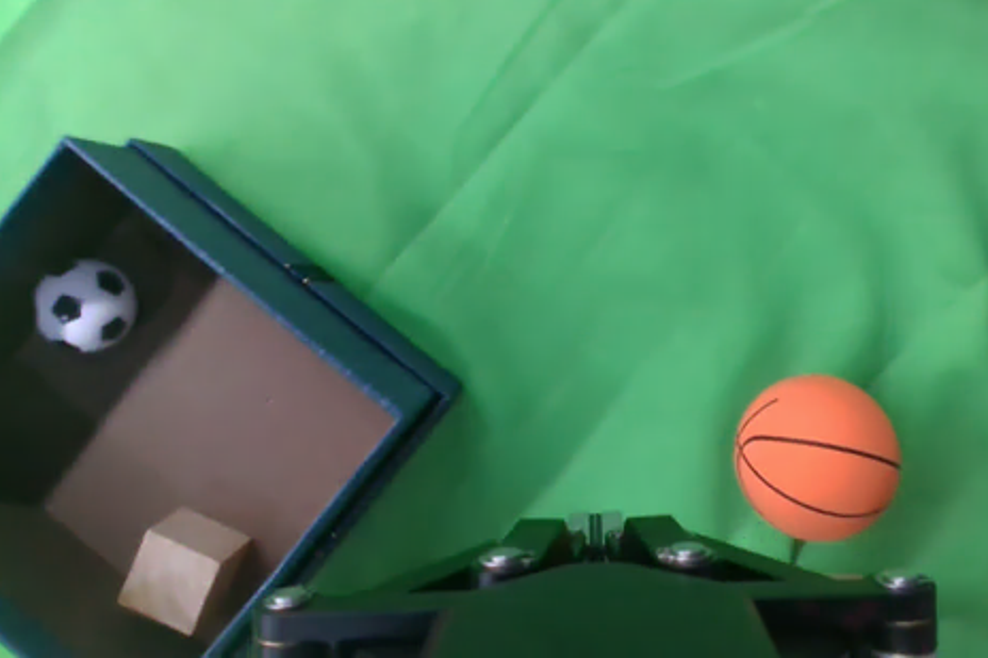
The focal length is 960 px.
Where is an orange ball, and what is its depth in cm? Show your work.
Pixel: (816, 448)
Endpoints: (735, 457), (899, 457)
Size in pixels = 899 − 735 = 164 px
Actual size ≈ 5.8 cm
Distance from the camera = focal length × actual size ÷ size in pixels = 960 × 5.8 ÷ 164 = 34.0 cm
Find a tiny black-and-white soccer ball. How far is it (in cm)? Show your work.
Pixel: (84, 297)
Endpoints: (85, 260), (85, 352)
Size in pixels = 352 − 260 = 92 px
Actual size ≈ 3.4 cm
Distance from the camera = focal length × actual size ÷ size in pixels = 960 × 3.4 ÷ 92 = 35.5 cm
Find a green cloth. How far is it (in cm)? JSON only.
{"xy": [703, 143], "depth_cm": 38.8}
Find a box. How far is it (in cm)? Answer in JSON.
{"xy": [250, 414], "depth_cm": 39.0}
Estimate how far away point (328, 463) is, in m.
0.39
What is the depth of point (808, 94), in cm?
38.7
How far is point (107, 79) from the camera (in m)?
0.39
